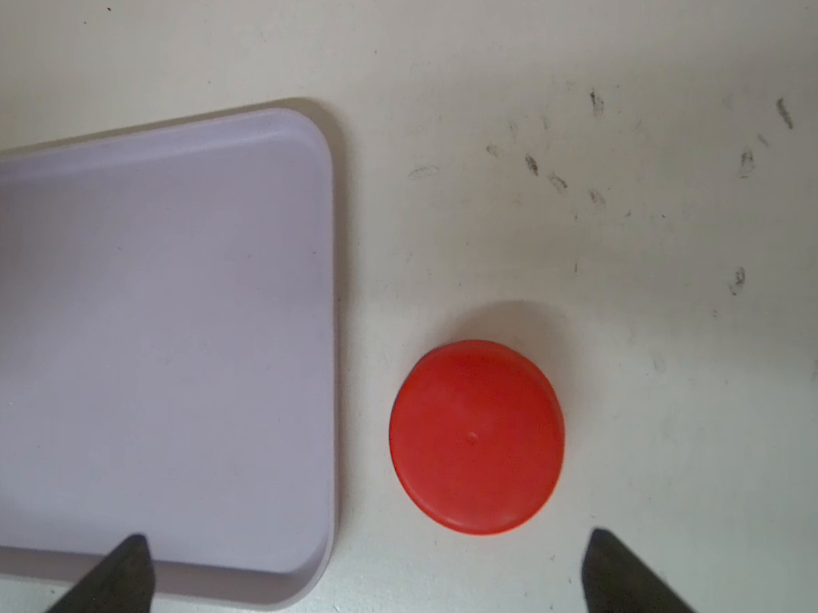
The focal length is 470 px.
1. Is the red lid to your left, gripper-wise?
No.
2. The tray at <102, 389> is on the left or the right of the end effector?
Left.
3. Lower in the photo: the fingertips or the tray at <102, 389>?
The fingertips.
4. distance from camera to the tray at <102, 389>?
255 millimeters.
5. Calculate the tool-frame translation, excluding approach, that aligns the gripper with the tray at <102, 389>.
Left: 141 millimeters, down: 68 millimeters.
